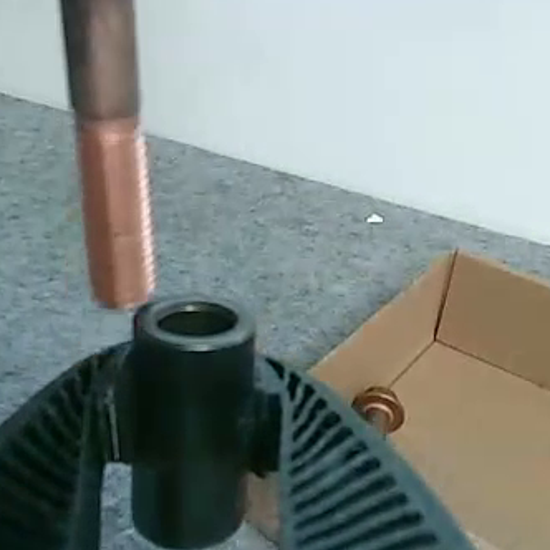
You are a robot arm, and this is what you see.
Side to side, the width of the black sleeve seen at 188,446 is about 2.2 cm.
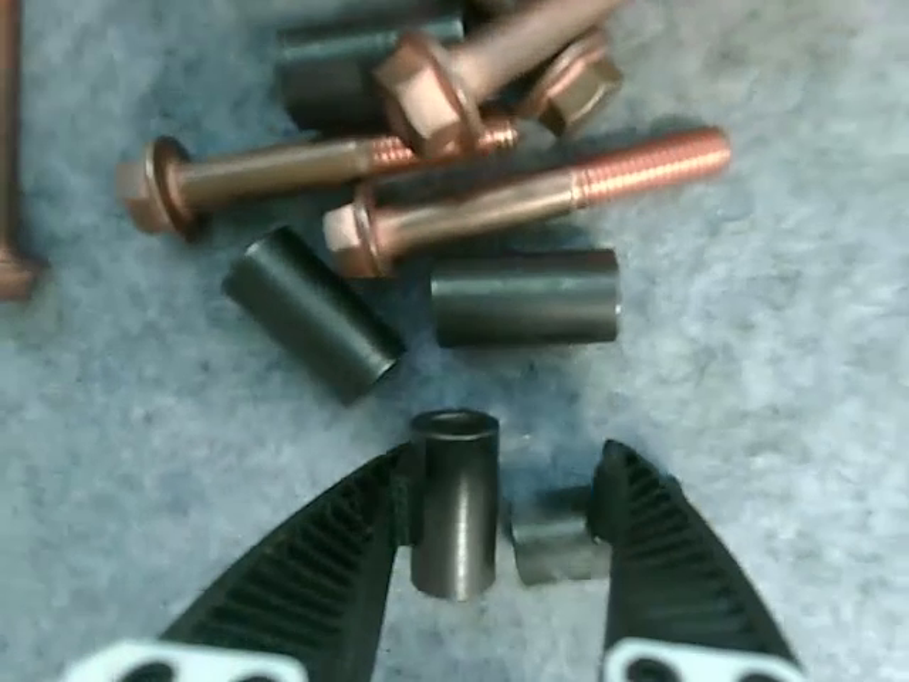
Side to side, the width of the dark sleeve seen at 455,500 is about 1.5 cm.
